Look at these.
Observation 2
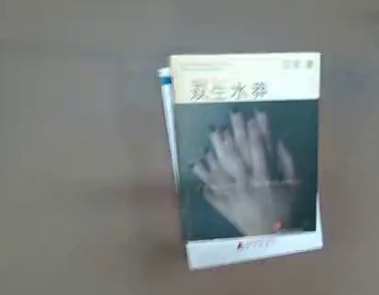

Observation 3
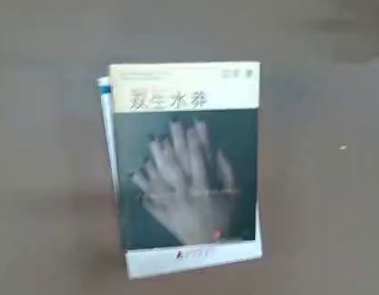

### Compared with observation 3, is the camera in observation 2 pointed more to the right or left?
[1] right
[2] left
[2]

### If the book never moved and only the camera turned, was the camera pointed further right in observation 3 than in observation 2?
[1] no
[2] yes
[2]

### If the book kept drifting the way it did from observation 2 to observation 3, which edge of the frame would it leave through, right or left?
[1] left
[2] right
[1]

